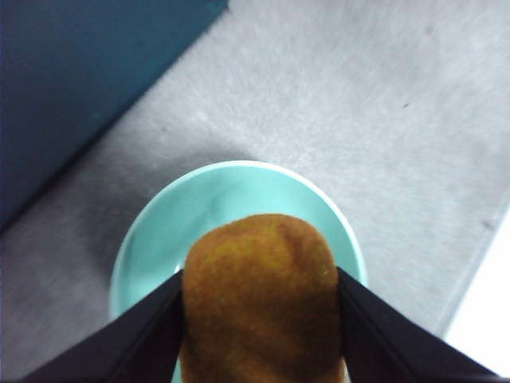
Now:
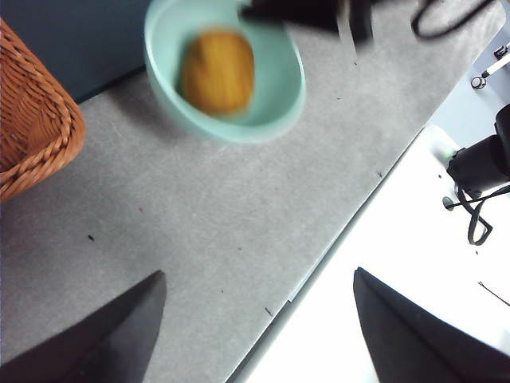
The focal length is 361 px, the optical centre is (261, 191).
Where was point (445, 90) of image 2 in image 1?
out of view
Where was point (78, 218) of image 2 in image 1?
out of view
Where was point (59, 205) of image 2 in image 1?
out of view
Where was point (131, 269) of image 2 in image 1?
out of view
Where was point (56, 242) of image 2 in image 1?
out of view
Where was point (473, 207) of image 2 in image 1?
out of view
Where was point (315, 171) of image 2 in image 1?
[377, 251]
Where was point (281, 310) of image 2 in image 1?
out of view
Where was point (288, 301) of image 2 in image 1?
out of view
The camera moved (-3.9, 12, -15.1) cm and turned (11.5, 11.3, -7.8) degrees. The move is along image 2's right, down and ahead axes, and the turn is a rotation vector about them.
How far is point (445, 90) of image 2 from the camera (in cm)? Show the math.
Match in image 1: out of view, so can't triangulate
Depth ≈ 55.8 cm
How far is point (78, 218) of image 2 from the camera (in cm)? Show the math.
Match in image 1: out of view, so can't triangulate
Depth ≈ 27.9 cm
